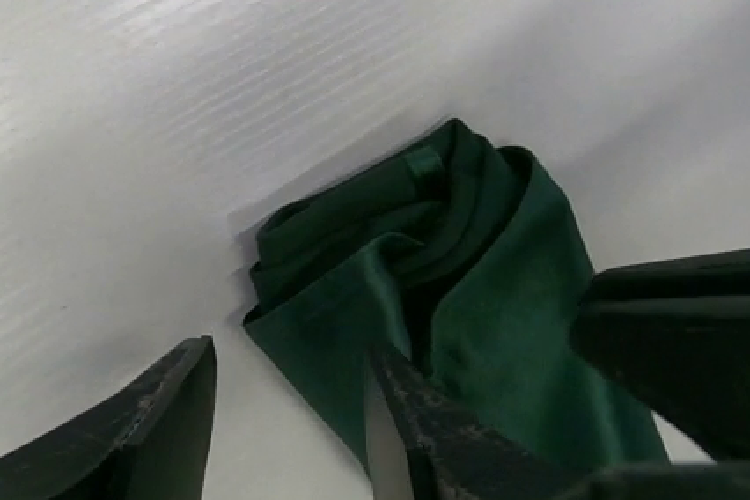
| the cloth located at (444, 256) lateral side relative to the gripper | right |
| gripper approach offset of the cloth (m) | 0.036 |
